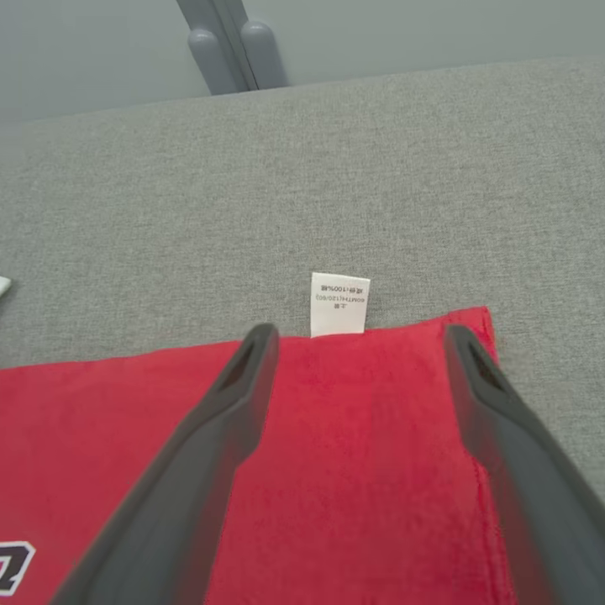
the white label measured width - 0.03 meters
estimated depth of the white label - 0.19 meters
